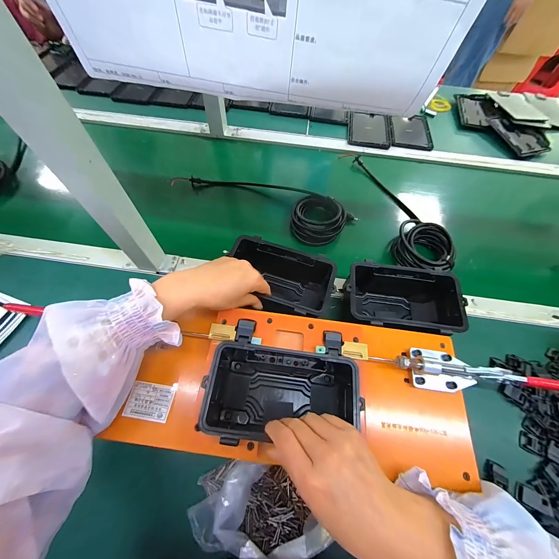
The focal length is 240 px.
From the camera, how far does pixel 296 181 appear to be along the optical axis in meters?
0.71

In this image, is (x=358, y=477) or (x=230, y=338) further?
(x=230, y=338)

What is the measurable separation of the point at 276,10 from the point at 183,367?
38.8 cm

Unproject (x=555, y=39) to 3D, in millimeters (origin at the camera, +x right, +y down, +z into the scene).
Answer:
(1834, -1594, 1610)

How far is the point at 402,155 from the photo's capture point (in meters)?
0.66

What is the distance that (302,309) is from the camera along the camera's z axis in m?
0.36

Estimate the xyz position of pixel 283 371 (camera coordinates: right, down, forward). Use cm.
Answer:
(0.6, 13.7, 35.9)

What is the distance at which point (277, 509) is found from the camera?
1.017ft

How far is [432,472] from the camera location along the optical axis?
27.8 centimetres

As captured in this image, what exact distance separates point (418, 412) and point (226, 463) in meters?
0.26

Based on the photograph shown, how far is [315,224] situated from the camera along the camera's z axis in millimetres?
508

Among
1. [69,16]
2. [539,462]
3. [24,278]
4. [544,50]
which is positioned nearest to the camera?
[69,16]

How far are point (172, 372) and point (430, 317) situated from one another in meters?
0.42

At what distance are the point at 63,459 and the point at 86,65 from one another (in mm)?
350

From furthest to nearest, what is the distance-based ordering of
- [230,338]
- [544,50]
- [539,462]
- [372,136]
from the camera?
[544,50] → [372,136] → [539,462] → [230,338]

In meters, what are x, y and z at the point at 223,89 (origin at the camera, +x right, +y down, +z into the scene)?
(-0.049, -0.168, 0.214)

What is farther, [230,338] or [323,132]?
[323,132]

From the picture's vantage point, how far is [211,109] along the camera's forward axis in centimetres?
61.7

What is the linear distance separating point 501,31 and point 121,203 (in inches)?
85.94

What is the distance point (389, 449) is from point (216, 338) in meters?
0.24

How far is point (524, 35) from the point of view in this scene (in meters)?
1.57

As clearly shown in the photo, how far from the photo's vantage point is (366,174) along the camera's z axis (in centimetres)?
63.3

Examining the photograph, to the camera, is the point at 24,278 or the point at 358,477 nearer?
the point at 358,477
